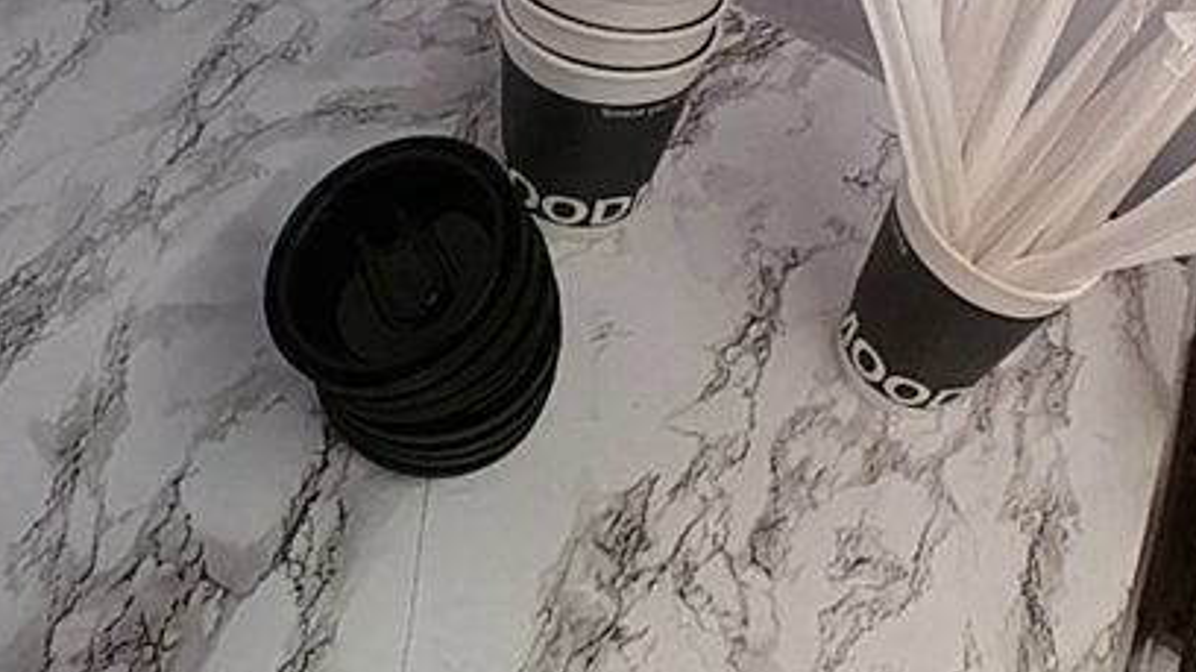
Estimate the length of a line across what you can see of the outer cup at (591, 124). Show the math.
True span ≈ 6.9 cm
Endpoints: (503, 115), (672, 134)
Apparent span = √((672 - 503)² + (134 - 115)²) = 170 px
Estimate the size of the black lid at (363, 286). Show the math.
True span ≈ 9.1 cm
Endpoints: (290, 360), (491, 159)
Apparent span = √((491 - 290)² + (360 - 159)²) = 284 px
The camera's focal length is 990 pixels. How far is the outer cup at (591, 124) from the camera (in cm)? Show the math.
Distance from the camera = focal length · true span / apparent span = 990 · 6.9 / 170 = 40.2 cm
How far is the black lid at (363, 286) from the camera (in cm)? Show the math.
Distance from the camera = focal length · true span / apparent span = 990 · 9.1 / 284 = 31.7 cm
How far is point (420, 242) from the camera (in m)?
0.32
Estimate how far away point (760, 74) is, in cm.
51.7
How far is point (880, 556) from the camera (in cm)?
37.1
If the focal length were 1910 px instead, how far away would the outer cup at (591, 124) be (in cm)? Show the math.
Distance from the camera = focal length · true span / apparent span = 1910 · 6.9 / 170 = 77.5 cm
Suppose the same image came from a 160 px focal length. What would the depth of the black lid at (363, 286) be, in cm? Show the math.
Distance from the camera = focal length · true span / apparent span = 160 · 9.1 / 284 = 5.1 cm
